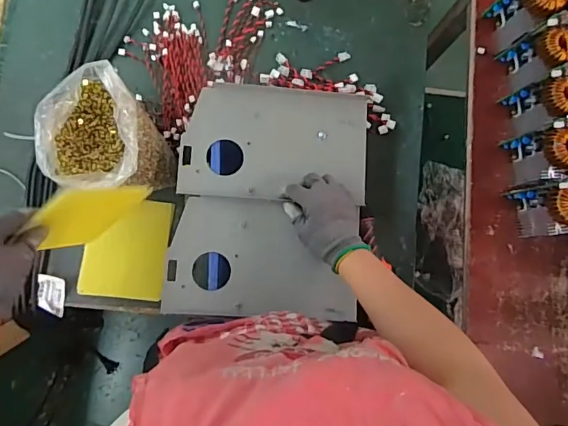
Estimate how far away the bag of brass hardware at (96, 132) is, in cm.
66.7
